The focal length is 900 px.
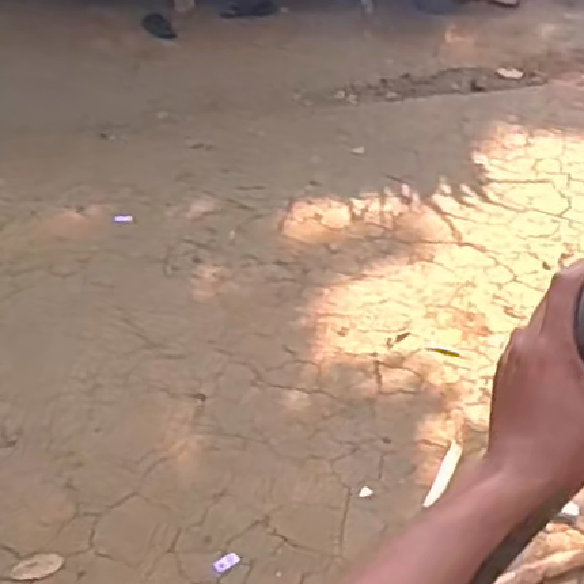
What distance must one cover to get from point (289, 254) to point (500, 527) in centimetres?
237.9

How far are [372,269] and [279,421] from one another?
0.74 meters

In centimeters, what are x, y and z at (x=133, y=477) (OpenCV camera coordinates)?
(-36.6, 43.6, 213.1)

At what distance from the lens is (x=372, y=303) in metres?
2.63

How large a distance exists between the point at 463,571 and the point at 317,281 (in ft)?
7.38

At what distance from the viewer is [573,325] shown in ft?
1.71

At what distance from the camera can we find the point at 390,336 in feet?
8.13

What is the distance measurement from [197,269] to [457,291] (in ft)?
2.62

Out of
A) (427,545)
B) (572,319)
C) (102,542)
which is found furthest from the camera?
(102,542)

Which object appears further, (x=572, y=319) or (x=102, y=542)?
(x=102, y=542)

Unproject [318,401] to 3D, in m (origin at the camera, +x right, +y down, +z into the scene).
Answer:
(0.069, 0.275, 2.250)

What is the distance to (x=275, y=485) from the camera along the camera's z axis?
6.835ft

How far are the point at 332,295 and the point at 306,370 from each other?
1.081 ft

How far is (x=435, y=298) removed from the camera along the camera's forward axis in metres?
2.64

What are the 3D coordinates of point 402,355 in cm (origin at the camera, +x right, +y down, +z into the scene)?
(30.3, 17.3, 242.6)

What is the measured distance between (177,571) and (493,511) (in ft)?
4.89

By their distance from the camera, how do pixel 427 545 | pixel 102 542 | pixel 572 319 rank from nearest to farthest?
pixel 427 545
pixel 572 319
pixel 102 542

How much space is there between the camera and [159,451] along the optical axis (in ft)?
7.19

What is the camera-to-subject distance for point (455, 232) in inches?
115.32

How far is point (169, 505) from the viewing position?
2.06m

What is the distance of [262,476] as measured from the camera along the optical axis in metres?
2.10

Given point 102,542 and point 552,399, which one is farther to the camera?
point 102,542

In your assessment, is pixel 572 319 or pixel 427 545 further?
pixel 572 319
